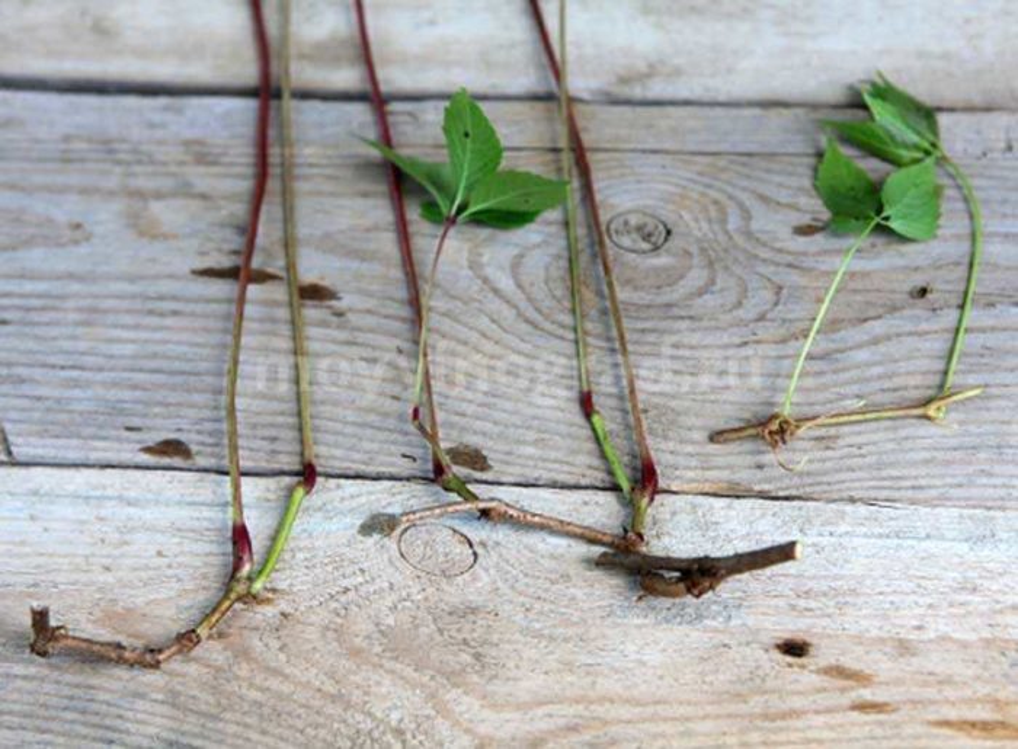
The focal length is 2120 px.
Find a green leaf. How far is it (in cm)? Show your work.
Location: (469, 144)
Edges: (460, 207), (464, 89)
Span in the image = √((464 - 460)² + (207 - 89)²) = 118 px
Real span ≈ 4.0 cm
Depth = focal length × real span / span in the image = 2120 × 4.0 / 118 = 71.9 cm
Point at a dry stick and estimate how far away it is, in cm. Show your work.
Location: (793, 428)
Edges: (711, 439), (982, 390)
Span in the image = √((982 - 711)² + (439 - 390)²) = 275 px
Real span ≈ 9.1 cm
Depth = focal length × real span / span in the image = 2120 × 9.1 / 275 = 70.2 cm
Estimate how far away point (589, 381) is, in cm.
71.8
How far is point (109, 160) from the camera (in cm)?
77.2
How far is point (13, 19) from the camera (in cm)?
81.4
